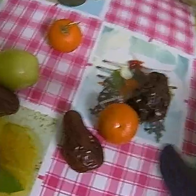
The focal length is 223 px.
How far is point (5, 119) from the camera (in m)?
0.197
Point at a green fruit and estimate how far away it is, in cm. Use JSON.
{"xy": [12, 69], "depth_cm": 18.6}
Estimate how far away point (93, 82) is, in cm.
22.5
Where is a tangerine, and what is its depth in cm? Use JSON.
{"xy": [119, 121], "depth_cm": 18.0}
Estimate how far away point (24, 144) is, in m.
0.190
